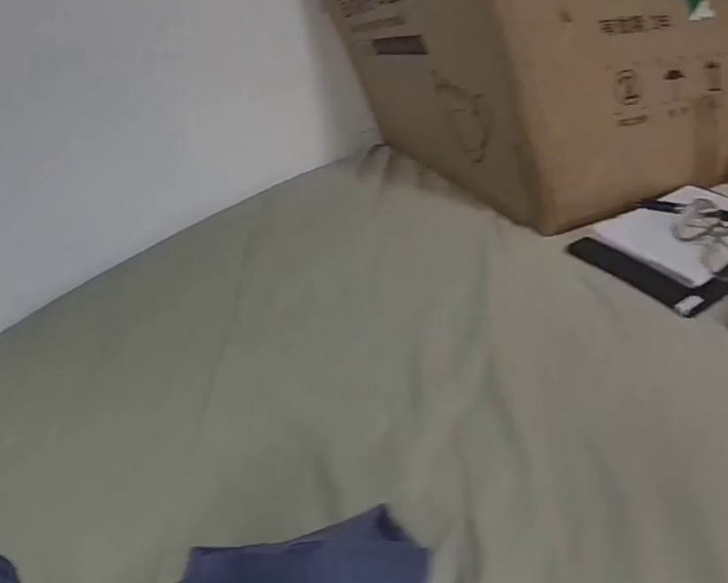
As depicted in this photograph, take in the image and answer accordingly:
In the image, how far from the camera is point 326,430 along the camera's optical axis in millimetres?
390

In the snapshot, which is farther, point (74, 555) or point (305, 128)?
point (305, 128)

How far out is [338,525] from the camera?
0.291 metres

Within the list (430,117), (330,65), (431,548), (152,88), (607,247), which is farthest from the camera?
(330,65)

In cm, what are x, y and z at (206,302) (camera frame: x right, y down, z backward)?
(-21.3, 1.2, -66.7)

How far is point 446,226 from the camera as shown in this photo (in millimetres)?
650

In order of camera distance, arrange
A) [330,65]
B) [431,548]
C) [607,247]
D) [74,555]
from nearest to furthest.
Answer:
[431,548], [74,555], [607,247], [330,65]

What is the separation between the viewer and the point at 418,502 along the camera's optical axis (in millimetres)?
313

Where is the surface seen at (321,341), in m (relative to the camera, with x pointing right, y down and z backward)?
(-0.042, 0.050, -0.500)

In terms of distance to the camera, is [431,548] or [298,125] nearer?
[431,548]

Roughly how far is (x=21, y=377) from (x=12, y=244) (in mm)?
405

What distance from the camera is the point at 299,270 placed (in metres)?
0.661

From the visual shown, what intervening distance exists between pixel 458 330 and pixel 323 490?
0.198 metres

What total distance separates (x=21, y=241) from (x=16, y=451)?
2.084ft

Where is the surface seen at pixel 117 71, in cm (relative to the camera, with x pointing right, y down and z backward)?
(-44.2, -47.4, -88.9)

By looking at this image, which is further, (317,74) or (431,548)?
(317,74)

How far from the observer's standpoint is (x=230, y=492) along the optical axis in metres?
0.355

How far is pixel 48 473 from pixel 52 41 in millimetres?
856

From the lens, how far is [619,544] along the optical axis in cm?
25.2

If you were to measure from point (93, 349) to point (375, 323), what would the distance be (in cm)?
44.1

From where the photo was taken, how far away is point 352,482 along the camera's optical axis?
0.338 meters

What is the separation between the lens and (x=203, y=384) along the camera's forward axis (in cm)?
49.6

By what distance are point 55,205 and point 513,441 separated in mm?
1005
